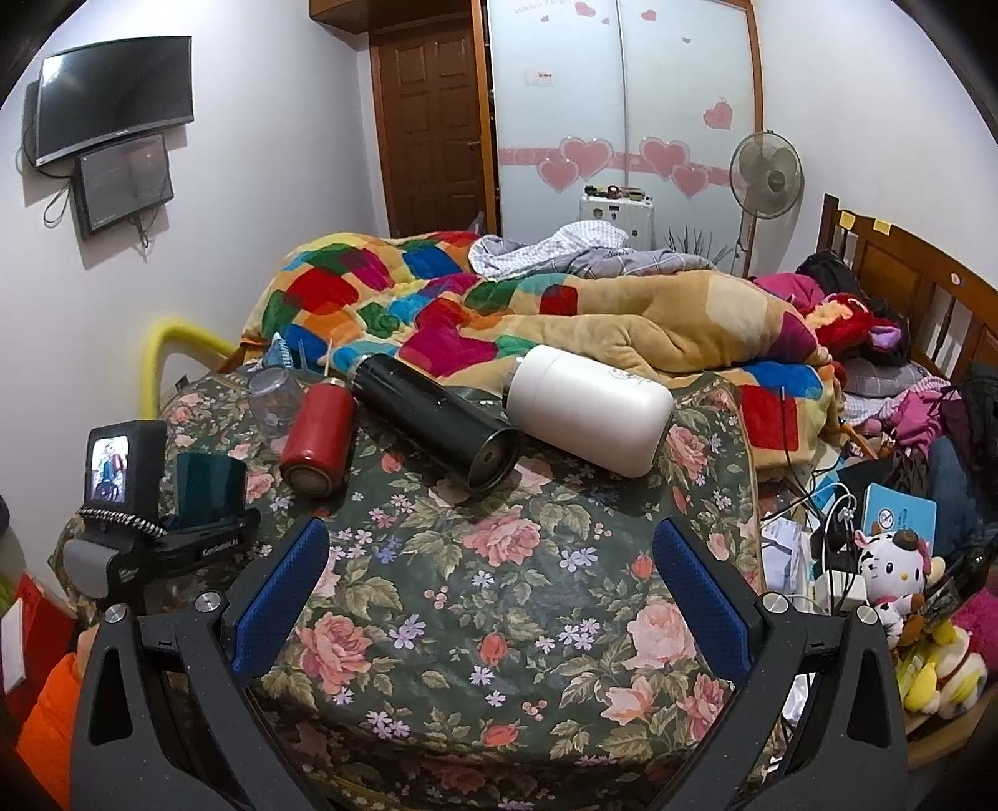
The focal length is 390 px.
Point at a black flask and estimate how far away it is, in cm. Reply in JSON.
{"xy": [437, 422], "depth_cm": 30.9}
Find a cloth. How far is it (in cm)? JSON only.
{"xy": [499, 599], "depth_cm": 24.6}
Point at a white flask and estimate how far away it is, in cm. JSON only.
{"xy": [590, 409], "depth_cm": 28.9}
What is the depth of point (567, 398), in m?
0.30
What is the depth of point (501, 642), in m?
0.22
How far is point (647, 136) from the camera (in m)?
1.48
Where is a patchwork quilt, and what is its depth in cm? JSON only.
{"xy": [437, 300], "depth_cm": 73.9}
